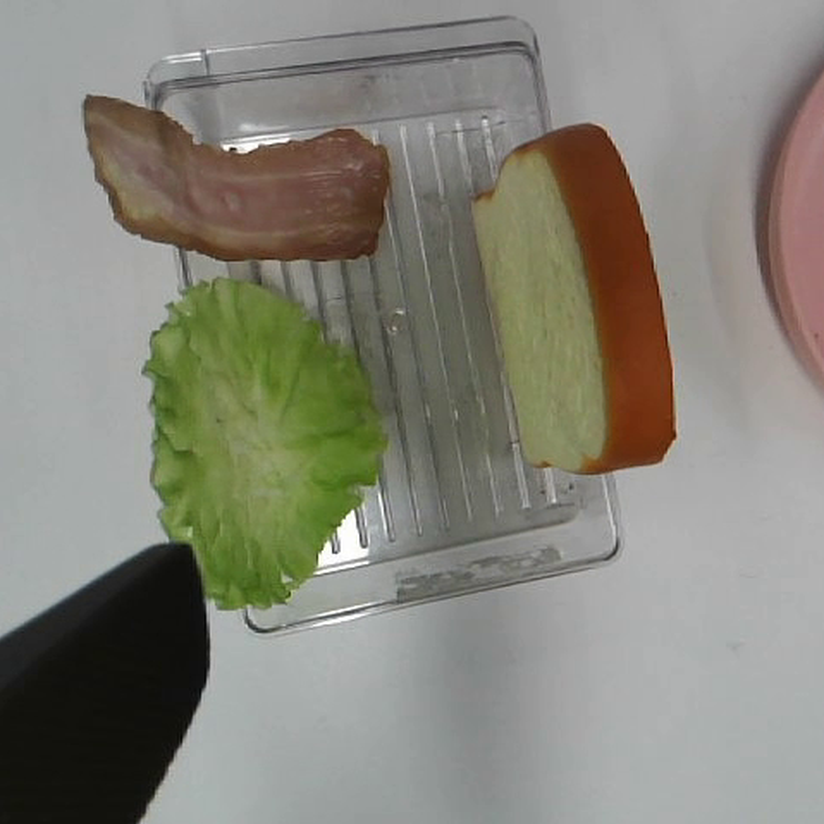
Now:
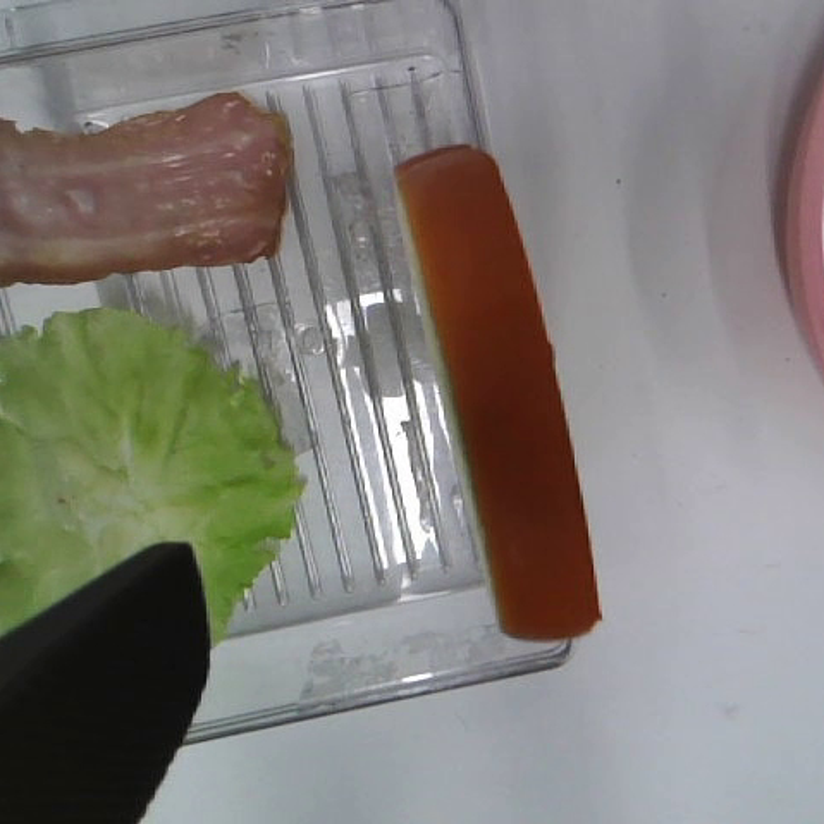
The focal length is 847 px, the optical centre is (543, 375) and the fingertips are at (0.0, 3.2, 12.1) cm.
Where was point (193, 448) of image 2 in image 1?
[304, 403]
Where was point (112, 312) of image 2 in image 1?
[252, 286]
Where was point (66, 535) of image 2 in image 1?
[221, 448]
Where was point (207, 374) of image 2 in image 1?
[317, 344]
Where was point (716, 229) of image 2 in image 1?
[714, 251]
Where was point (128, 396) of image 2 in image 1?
[260, 353]
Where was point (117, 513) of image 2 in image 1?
[248, 445]
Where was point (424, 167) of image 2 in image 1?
[554, 133]
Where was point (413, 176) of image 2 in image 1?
[546, 139]
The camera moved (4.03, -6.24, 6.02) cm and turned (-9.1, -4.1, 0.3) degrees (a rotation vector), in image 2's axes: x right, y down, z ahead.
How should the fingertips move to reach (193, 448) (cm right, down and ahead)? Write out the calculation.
Same point in image 1: (304, 403)
Lens distortion: small
Without the rotation = (304, 403) rotated by (9.1, 4.1, -0.3) degrees = (367, 270)
Disparity in y = 270 - 448 = -178 px
Pixels from centre = 270 - 375 = -105 px
Depth = (focal length × move down - pixels from centre × move ahead) / disparity = (847 × (-6.24) - (-105) × 6.02) / (-178) = (-5285.28 - (-632.1)) / (-178) = -4653.18 / (-178) = 26.1 cm
Right of the camera = (x - centre x) × depth / focal length = (193 - 543) × 26.1 / 847 = -10.8 cm
Down from the camera = (y - centre y) × depth / focal length = (448 - 375) × 26.1 / 847 = 2.2 cm
Offset = (right, down, depth) - fingertips = (-10.8, 2.2, 26.1) - (0.0, 3.2, 12.1) = (-10.8, -1.0, 14.0) cm
Would closing now pinch that exact spot? no
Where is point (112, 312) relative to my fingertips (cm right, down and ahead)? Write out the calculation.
Same point in image 1: (252, 286)
Lens distortion: small
Without the rotation = (252, 286) rotated by (9.1, 4.1, -0.3) degrees = (310, 151)
Disparity in x = 310 - 112 = 198 px
Pixels from centre = 310 - 543 = -233 px
Depth = (focal length × move right - pixels from centre × move ahead) / disparity = (847 × 4.03 - (-233) × 6.02) / 198 = (3413.41 - (-1402.66)) / 198 = 4816.07 / 198 = 24.3 cm
Right of the camera ≈ -12.2 cm
Down from the camera ≈ -1.8 cm
Offset = (right, down, depth) - fingertips = (-12.2, -1.8, 24.3) - (0.0, 3.2, 12.1) = (-12.2, -5.0, 12.2) cm
Would closing now pinch that exact spot? no
